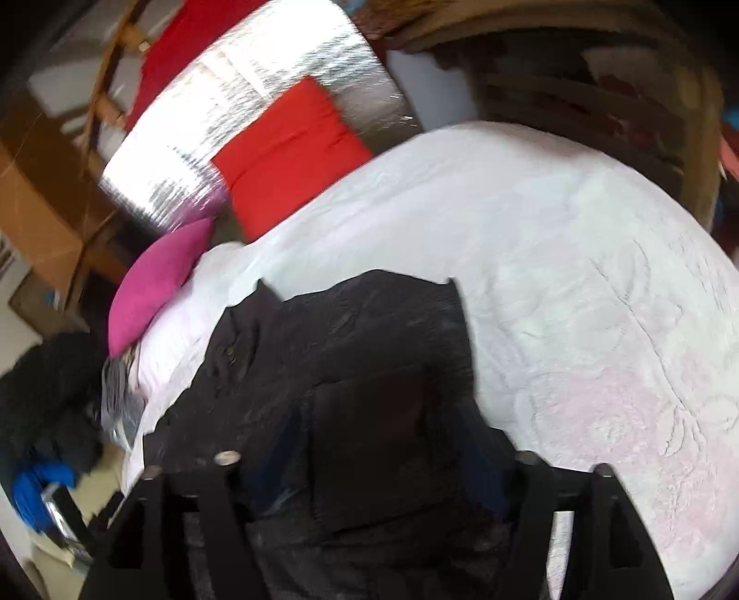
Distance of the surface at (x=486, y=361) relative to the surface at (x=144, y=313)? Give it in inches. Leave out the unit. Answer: 29.0
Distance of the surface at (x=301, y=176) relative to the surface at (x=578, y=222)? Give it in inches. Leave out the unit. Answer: 24.4
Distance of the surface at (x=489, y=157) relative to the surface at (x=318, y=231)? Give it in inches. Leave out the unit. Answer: 11.8
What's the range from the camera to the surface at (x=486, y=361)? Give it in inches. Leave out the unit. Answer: 7.9
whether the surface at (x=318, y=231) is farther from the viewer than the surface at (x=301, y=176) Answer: no
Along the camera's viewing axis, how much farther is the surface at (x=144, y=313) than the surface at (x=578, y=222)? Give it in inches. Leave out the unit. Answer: 12.7
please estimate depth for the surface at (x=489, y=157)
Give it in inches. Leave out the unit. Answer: 13.6
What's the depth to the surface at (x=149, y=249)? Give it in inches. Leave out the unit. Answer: 24.3
